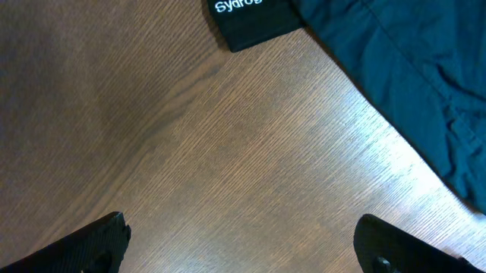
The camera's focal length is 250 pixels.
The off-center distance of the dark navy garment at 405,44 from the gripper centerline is 14.3 cm right.
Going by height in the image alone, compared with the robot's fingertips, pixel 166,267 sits lower.
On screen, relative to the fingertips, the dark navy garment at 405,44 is higher.
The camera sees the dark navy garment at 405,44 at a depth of 21.2 cm.
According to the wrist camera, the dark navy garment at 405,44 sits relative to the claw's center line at 5.5 cm up.
